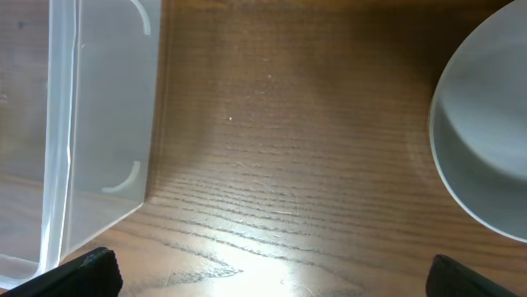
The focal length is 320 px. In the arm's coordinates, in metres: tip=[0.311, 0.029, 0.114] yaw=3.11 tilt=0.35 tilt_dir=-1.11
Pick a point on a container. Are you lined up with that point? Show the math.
Container: pixel (511, 108)
Going straight down, the gripper lands at: (300, 190)
Gap right in the image ≈ 0.122 m
Gap up in the image ≈ 0.055 m
Image right, in the arm's axes = (cos(yaw), sin(yaw)) = (cos(3.11), sin(3.11)) = (-1.000, 0.032)
Image up, in the arm's axes = (-sin(yaw), cos(yaw)) = (-0.032, -1.000)
Move = gap right × image right + gap up × image up = 0.122 × (-1.000, 0.032) + 0.055 × (-0.032, -1.000) = (-0.124, -0.051) m
New position = tip + move = (0.311, 0.029) + (-0.124, -0.051) = (0.187, -0.022) m
Length of the move = √((-0.124)² + (-0.051)²) = 0.134 m
Lined up (within 0.02 m)? 0.134 ≥ 0.02, so no
